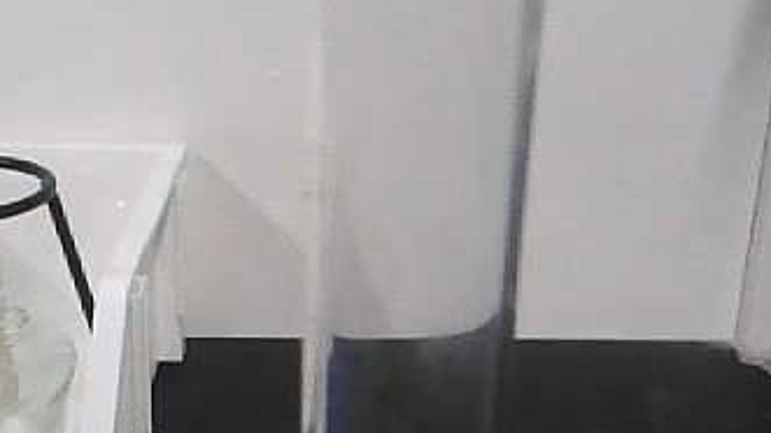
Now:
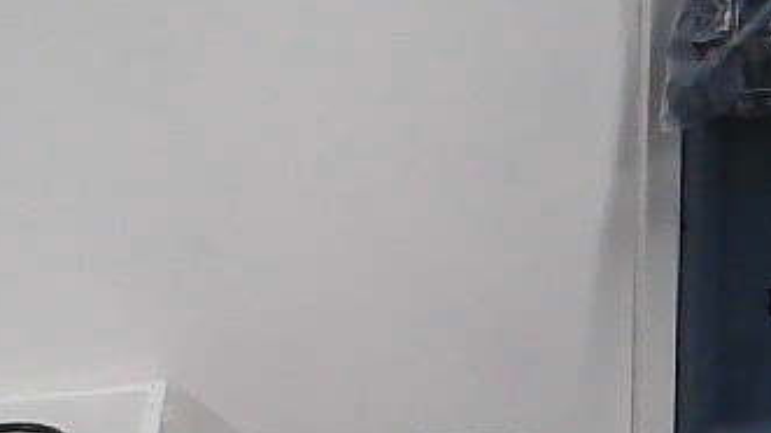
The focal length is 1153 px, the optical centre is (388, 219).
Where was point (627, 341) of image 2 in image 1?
[755, 157]
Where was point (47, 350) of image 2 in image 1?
[45, 90]
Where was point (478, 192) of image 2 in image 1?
out of view
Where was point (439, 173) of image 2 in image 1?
out of view
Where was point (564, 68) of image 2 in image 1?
out of view
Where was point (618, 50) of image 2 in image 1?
out of view
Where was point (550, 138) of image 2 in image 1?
out of view
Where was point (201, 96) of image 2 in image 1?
out of view
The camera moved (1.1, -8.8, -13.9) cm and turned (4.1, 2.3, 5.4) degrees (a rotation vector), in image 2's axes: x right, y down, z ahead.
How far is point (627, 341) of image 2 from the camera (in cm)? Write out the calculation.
Same point in image 1: (755, 157)
Lens distortion: small
Without the rotation = (755, 157) rotated by (-4.1, -2.3, -5.4) degrees = (700, 208)
Parallax in y = 208 - 341 = -133 px
Pixels from centre = 208 - 219 = -11 px
Depth = (focal length * move down - pixels from centre * move ahead) / parallax = (1153 * (-8.8) - (-11) * (-13.9)) / (-133) = (-10146.4 - 152.9) / (-133) = -10299.3 / (-133) = 77.4 cm
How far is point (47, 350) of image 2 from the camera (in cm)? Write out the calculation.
Same point in image 1: (45, 90)
Lens distortion: small
Without the rotation = (45, 90) rotated by (-4.1, -2.3, -5.4) degrees = (-11, 207)
Parallax in y = 207 - 350 = -143 px
Pixels from centre = 207 - 219 = -12 px
Depth = (focal length * move down - pixels from centre * move ahead) / parallax = (1153 * (-8.8) - (-12) * (-13.9)) / (-143) = (-10146.4 - 166.8) / (-143) = -10313.2 / (-143) = 72.1 cm
